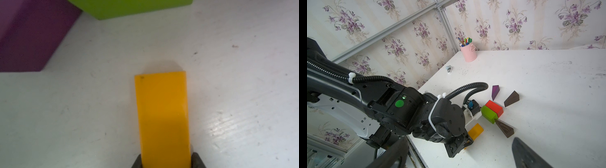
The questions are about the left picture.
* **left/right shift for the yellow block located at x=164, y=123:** left: 0.1 inches
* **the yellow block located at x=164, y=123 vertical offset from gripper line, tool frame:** up: 1.3 inches
